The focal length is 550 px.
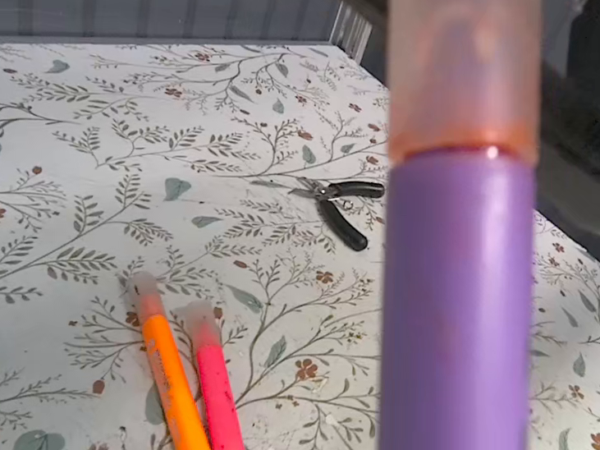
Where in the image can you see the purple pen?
[451, 414]

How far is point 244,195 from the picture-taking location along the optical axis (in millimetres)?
493

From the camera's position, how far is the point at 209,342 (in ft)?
1.155

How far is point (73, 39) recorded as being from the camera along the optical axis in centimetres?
61.4

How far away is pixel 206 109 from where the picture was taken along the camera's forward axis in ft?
1.897

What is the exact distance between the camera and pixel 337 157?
58.7cm

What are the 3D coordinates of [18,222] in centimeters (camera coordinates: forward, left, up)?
(40.6, 17.0, -0.1)

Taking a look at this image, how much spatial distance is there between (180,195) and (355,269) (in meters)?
0.146

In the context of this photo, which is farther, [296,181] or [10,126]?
[296,181]

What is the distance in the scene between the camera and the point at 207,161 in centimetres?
51.5

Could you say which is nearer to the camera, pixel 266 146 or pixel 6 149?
pixel 6 149

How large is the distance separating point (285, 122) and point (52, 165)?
0.754 ft

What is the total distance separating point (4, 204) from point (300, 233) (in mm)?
196

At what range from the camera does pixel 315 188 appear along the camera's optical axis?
0.530m

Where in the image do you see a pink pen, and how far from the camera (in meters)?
(222, 414), 0.315 meters

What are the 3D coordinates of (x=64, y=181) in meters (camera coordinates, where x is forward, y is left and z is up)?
(0.447, 0.157, 0.026)

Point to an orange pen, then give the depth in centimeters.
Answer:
(170, 385), 32.5 centimeters

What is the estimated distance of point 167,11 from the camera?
2.267 ft

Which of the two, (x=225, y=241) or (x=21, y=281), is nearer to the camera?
(x=21, y=281)

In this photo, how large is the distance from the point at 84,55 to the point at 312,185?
0.778 feet
